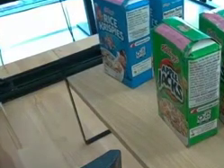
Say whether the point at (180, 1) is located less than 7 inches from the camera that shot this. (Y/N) N
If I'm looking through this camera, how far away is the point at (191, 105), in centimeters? About 28.6 centimeters
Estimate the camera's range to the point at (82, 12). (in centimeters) About 340.2 centimeters
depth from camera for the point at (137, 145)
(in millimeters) About 338 millimeters
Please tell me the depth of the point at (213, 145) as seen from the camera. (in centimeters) About 31.6 centimeters
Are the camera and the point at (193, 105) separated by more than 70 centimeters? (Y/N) N
